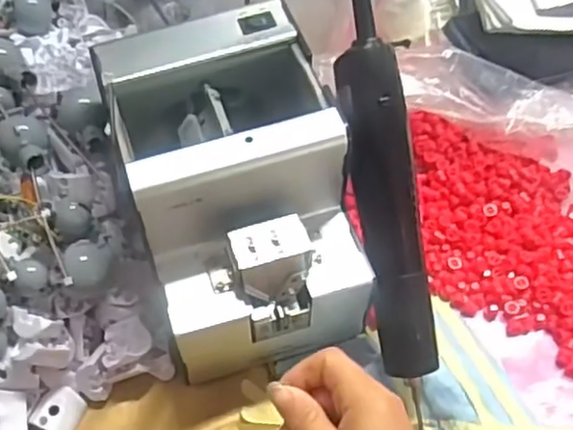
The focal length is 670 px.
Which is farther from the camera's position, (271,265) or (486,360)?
(486,360)

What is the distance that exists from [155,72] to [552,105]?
0.295 metres

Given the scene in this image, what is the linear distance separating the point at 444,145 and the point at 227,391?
26.0cm

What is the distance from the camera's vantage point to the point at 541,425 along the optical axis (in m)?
0.428

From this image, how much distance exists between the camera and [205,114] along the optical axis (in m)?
0.430

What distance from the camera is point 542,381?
449mm

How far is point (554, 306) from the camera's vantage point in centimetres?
47.2

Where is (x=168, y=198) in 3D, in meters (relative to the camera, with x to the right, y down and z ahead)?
(-0.066, -0.009, 0.371)

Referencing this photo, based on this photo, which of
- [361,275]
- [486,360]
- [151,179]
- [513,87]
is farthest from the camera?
[513,87]

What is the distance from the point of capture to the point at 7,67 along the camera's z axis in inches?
19.05

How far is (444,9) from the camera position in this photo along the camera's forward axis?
0.617 metres

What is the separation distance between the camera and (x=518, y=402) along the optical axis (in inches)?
17.21

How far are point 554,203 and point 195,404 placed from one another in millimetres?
311

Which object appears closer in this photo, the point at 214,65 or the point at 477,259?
the point at 214,65

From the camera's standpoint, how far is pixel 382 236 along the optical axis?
1.363 ft

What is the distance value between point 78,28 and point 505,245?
16.35 inches

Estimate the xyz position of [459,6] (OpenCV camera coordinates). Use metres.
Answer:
(0.146, -0.176, 0.618)

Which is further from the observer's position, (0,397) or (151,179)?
(0,397)

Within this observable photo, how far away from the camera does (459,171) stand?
1.761 feet

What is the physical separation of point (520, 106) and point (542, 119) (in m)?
0.018

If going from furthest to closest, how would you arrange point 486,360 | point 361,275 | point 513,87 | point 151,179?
point 513,87 → point 486,360 → point 361,275 → point 151,179

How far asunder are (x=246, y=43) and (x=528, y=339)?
0.890ft

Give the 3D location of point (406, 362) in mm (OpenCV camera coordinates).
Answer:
(73, 92, 414)
